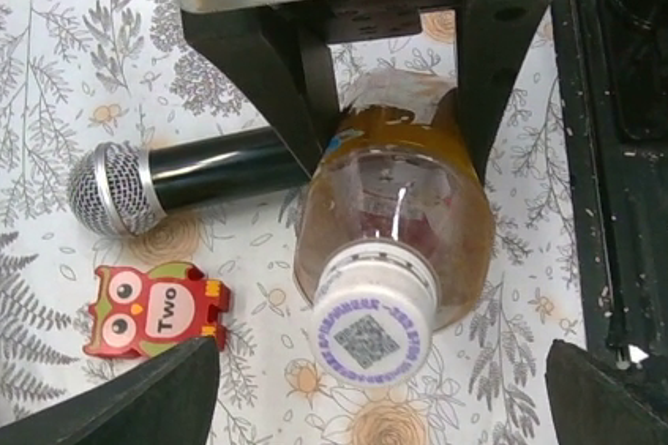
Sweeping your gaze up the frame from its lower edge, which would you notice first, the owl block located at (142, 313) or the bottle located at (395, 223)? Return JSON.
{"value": "the owl block"}
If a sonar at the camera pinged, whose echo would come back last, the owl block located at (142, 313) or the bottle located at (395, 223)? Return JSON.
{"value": "the owl block"}
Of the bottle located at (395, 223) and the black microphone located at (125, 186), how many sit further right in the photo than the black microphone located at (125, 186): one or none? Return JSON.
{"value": "one"}
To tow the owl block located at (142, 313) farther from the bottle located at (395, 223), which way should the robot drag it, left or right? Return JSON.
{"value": "left"}
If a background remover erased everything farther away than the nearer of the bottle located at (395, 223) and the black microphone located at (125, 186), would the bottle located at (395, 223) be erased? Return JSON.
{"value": "no"}
